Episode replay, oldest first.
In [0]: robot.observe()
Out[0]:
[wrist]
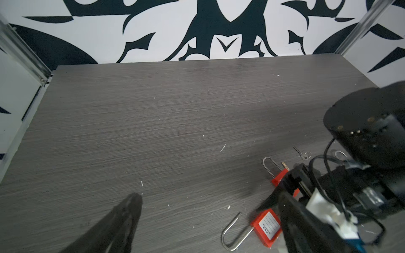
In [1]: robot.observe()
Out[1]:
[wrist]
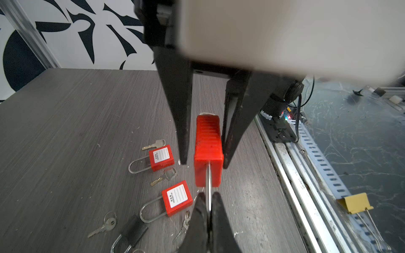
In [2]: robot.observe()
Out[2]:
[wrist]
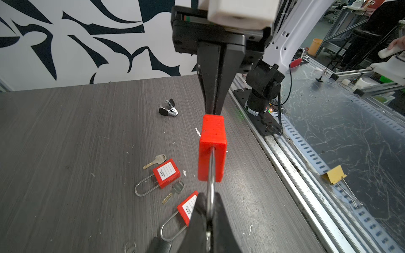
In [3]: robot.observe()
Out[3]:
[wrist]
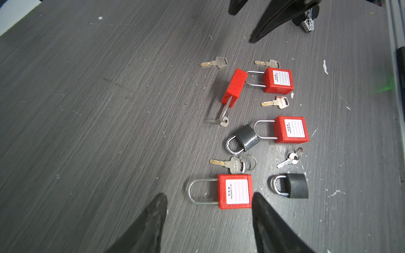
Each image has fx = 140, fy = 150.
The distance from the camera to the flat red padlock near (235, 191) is 0.185 metres.
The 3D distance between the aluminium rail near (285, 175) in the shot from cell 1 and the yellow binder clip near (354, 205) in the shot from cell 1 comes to 0.118 metres.
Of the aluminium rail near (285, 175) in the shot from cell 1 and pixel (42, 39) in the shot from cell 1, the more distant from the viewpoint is pixel (42, 39) in the shot from cell 1.
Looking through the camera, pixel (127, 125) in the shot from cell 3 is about 0.215 metres away.
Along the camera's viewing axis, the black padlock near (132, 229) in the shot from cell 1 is 0.220 metres out.
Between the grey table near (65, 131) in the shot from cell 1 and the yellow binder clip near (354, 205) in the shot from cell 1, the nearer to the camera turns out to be the yellow binder clip.
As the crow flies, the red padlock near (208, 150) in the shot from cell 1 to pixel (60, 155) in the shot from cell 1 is 0.380 metres.
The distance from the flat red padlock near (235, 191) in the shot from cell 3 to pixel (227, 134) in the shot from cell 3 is 0.079 metres.
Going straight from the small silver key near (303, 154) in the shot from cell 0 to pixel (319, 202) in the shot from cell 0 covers 0.215 metres.
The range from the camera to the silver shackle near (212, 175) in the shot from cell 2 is 0.090 metres.
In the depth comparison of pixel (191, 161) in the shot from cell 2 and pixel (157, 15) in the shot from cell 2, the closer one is pixel (191, 161) in the shot from cell 2.
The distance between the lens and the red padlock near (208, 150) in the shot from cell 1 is 0.099 metres.
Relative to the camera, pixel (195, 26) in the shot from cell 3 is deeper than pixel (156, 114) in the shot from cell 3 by 0.067 metres.
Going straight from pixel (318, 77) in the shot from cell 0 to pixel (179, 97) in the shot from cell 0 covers 0.540 metres.
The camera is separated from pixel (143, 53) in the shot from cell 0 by 0.482 metres.
